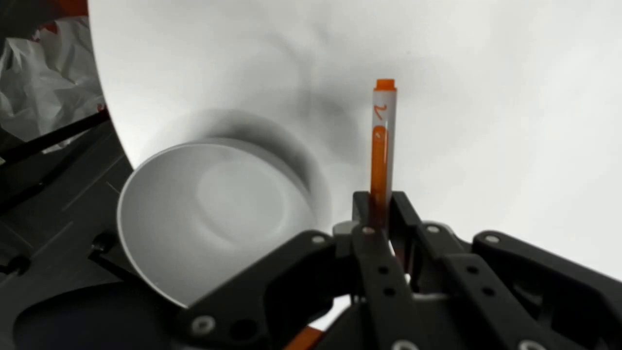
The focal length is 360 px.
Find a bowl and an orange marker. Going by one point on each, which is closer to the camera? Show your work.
Bowl: at (223, 218), depth ≈ 36.0 cm
Orange marker: at (381, 156), depth ≈ 15.3 cm
Compare the depths: 15.3 < 36.0
Closer to the camera: orange marker
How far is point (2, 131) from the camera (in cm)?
121.6
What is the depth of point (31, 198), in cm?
132.1
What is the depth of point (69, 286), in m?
1.492
